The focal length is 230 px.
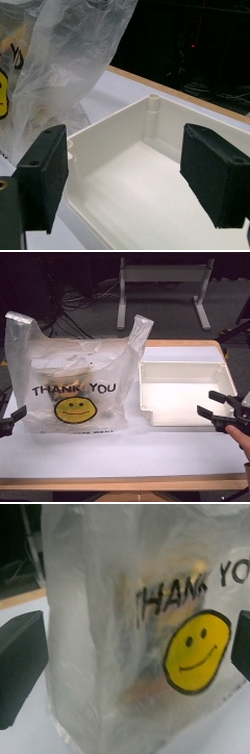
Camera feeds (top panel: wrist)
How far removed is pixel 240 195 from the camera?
0.242 feet

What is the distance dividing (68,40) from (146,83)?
376mm

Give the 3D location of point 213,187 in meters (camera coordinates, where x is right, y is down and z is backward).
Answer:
(0.030, 0.021, -0.080)

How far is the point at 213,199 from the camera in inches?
3.12

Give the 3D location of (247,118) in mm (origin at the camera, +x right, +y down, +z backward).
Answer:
(259, -14, -504)

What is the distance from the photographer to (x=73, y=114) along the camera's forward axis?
417 millimetres

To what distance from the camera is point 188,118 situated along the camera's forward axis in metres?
0.35

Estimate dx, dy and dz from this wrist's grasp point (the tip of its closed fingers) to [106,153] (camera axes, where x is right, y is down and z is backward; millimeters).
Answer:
(-27, 37, -231)

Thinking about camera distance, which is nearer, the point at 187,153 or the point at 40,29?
the point at 187,153

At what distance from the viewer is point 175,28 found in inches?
64.60

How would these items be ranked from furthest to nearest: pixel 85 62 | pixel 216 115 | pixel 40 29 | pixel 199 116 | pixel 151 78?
pixel 151 78 → pixel 216 115 → pixel 199 116 → pixel 85 62 → pixel 40 29

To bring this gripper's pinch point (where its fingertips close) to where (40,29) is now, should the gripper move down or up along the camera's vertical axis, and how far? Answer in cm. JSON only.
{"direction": "up", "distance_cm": 11.3}

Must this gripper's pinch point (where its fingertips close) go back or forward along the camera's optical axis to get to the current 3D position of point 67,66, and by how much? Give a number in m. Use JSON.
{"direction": "forward", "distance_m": 0.163}

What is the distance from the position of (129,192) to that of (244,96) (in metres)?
1.89

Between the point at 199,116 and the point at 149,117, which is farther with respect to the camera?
the point at 149,117

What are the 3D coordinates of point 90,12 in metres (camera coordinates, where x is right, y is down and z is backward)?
(-0.038, -0.127, -0.250)

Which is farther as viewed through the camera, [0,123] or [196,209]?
[0,123]

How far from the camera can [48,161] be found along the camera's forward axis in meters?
0.07

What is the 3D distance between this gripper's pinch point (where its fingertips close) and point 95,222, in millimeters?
193

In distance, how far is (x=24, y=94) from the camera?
270 mm

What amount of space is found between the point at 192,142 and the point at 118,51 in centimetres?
165.2

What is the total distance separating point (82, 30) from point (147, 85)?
14.32 inches

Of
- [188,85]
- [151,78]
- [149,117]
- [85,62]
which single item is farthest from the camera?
[188,85]

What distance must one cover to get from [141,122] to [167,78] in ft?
4.92

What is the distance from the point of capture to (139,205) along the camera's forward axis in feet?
0.97

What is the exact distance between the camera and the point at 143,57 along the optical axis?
1724mm

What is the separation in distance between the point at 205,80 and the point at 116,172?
1991 millimetres
